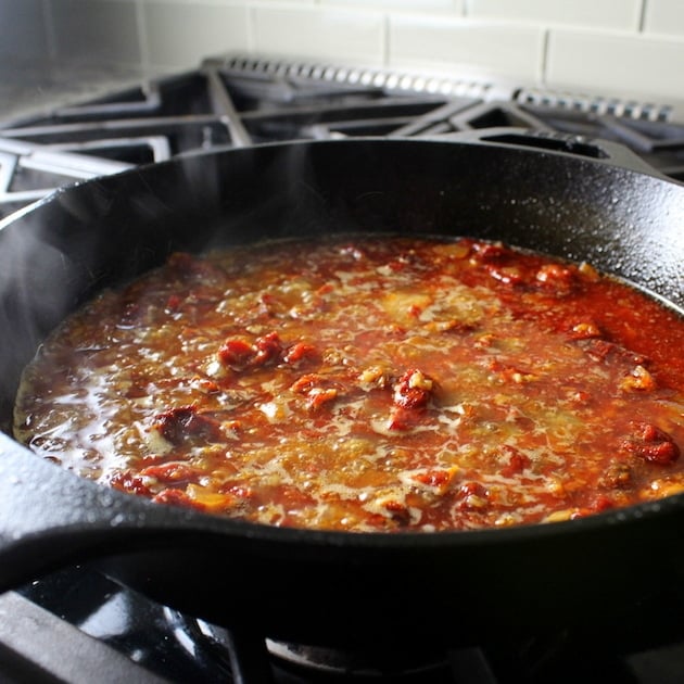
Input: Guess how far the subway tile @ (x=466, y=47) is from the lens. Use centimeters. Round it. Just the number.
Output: 119
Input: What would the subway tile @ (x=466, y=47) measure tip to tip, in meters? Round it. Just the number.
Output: 0.15
